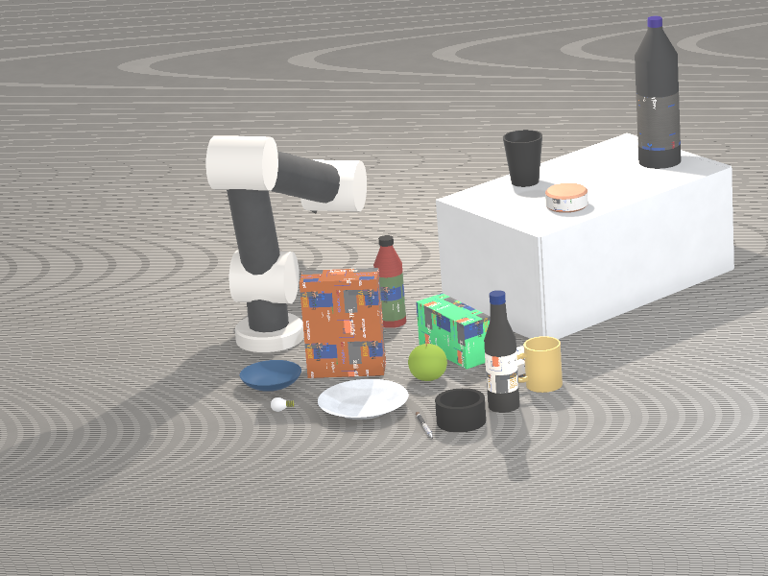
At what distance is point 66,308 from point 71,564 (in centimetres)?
116.6

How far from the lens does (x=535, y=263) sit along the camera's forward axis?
5352mm

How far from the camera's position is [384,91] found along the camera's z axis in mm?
6960

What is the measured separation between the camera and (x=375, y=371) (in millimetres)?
5319

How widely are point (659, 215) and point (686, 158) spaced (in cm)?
21.6

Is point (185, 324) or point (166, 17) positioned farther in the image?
point (166, 17)

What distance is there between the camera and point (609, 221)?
542.7 cm

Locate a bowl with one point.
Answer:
(271,374)

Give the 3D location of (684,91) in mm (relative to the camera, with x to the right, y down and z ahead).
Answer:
(748, -490, 6789)

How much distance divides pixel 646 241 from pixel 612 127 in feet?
3.644

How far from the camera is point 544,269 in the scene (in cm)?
535.0

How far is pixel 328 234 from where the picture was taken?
6.050 meters

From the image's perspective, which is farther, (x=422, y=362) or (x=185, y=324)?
(x=185, y=324)

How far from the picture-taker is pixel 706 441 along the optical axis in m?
4.950

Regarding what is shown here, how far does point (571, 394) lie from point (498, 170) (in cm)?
127.3

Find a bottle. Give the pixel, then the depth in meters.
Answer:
(658, 99), 5.573 meters

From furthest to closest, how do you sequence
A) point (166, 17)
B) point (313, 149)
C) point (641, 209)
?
point (166, 17), point (313, 149), point (641, 209)

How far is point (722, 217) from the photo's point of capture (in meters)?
5.631

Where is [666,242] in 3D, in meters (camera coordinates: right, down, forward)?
(0.576, -0.093, 5.547)
